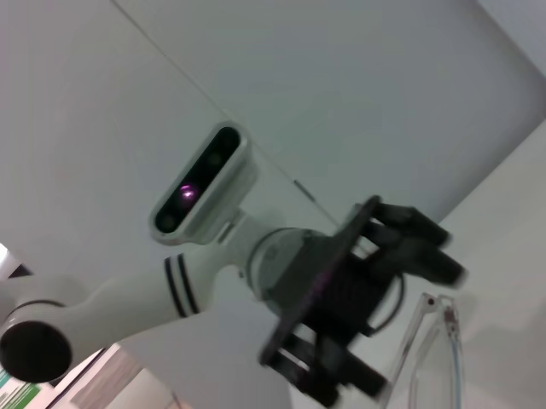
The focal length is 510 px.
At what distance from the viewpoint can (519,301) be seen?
0.489 m

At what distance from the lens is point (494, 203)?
679mm

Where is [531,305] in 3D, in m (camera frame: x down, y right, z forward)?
(0.090, 0.229, 0.471)

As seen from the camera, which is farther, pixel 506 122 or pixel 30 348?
pixel 506 122

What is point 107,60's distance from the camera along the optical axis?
67.3 cm

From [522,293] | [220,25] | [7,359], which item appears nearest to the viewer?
[7,359]

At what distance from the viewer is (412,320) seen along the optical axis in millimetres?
602

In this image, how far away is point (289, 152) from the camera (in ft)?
2.353

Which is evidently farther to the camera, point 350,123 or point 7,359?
point 350,123

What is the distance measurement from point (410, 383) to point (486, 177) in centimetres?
37.0

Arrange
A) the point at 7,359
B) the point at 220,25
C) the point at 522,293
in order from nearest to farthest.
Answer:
the point at 7,359 → the point at 522,293 → the point at 220,25

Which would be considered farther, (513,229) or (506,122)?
(506,122)

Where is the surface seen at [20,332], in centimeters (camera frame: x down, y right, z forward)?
(9.2, -18.7, 37.8)

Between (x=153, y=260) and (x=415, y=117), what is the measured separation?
417 millimetres

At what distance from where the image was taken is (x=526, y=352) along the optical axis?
0.432 metres

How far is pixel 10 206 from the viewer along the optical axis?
69.1 cm

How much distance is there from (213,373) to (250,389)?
0.061m

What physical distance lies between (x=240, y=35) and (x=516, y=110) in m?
0.404

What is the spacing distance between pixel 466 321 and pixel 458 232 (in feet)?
0.646

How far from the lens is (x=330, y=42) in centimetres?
70.0

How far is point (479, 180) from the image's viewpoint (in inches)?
29.76

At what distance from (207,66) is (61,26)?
18.6cm

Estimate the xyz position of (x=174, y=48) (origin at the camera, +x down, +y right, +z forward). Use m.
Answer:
(-0.206, -0.136, 0.680)
